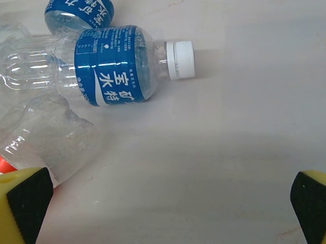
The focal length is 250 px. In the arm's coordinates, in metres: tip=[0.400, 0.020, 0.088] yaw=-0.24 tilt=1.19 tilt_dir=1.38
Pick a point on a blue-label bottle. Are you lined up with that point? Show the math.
Blue-label bottle: at (112, 65)
Where the gripper would land if it went straight down: (185, 229)
Error right in the image ≈ -0.045 m
Error up in the image ≈ 0.095 m
Image right, in the arm's axes = (cos(yaw), sin(yaw)) = (cos(-0.24), sin(-0.24)) = (0.971, -0.238)
Image up, in the arm's axes = (-sin(yaw), cos(yaw)) = (0.238, 0.971)
Move = error right × image right + error up × image up = -0.045 × (0.971, -0.238) + 0.095 × (0.238, 0.971) = (-0.021, 0.103) m
Goal = tip + move = (0.400, 0.020) + (-0.021, 0.103) = (0.379, 0.123) m
Length of the move = √((-0.021)² + 0.103²) = 0.105 m
Lined up (within 0.02 m)? 0.105 ≥ 0.02, so no
